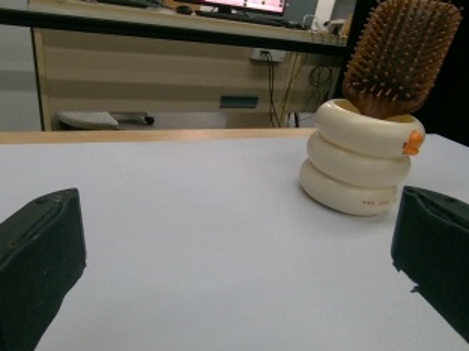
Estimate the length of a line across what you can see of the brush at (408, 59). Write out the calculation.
Actual span ≈ 8.0 cm
Edge pixels: (360, 39), (437, 72)
Span in pixels = √((437 - 360)² + (72 - 39)²) = 84 px
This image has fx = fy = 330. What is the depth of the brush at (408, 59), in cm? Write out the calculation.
Distance = focal length · actual span / span in pixels = 330 · 8.0 / 84 = 31.4 cm
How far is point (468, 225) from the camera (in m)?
0.069
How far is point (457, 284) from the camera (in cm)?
7.1
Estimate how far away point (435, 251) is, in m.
0.076
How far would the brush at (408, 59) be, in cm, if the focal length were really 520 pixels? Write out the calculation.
Distance = focal length · actual span / span in pixels = 520 · 8.0 / 84 = 49.5 cm
